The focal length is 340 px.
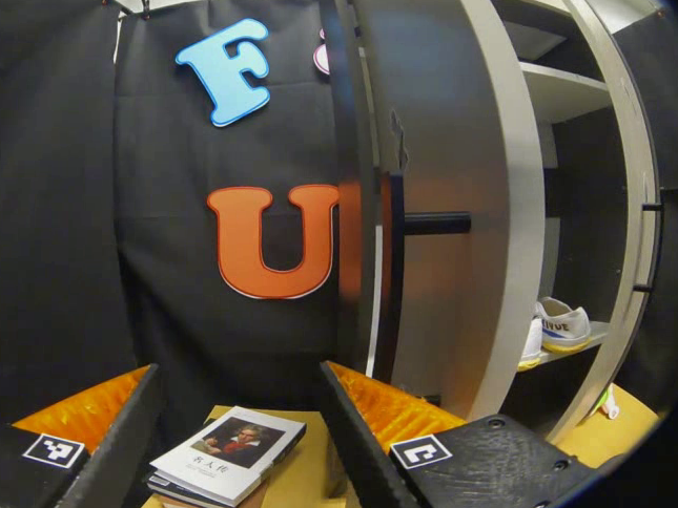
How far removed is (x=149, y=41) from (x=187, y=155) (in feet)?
1.420

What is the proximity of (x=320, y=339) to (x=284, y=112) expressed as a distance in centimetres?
66.7

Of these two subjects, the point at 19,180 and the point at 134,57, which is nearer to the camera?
the point at 19,180

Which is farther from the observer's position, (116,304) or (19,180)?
(116,304)

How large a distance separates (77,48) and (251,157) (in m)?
0.564

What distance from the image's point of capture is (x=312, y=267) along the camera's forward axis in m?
0.822

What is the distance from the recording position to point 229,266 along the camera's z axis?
2.607 feet

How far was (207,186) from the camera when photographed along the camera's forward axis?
0.765 m

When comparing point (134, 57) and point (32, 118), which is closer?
point (32, 118)

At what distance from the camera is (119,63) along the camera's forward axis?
0.622 meters

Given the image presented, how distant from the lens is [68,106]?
1.603ft

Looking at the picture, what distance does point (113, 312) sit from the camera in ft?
2.158

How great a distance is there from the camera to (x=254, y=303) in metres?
0.819

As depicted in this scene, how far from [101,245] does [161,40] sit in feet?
2.228

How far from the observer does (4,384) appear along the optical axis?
353 millimetres

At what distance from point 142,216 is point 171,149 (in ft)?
0.691

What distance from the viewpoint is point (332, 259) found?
824 mm

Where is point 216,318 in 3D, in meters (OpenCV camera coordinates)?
(-0.307, 0.195, 0.807)

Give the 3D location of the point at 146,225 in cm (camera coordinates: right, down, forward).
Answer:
(-47.0, -7.6, 72.5)

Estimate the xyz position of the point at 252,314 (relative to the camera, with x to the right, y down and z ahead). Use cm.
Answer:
(-21.3, 17.8, 82.2)

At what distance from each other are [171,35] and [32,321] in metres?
0.920
